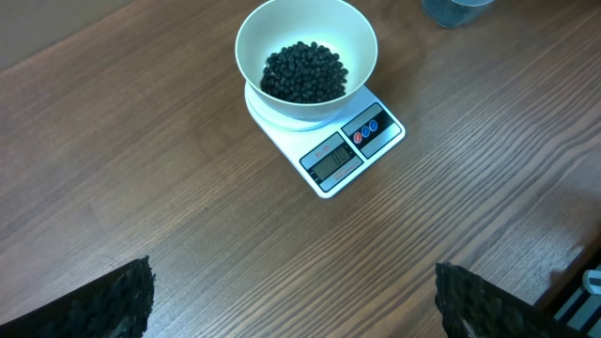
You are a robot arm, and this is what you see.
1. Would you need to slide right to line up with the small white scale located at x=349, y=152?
yes
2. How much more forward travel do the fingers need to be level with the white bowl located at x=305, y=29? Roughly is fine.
~39 centimetres
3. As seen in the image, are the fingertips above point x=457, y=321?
yes
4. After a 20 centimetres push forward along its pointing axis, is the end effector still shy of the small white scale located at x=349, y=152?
yes
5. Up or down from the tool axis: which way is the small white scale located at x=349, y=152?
down
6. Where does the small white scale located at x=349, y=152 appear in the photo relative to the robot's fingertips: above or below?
above
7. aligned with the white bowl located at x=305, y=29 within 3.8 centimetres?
no
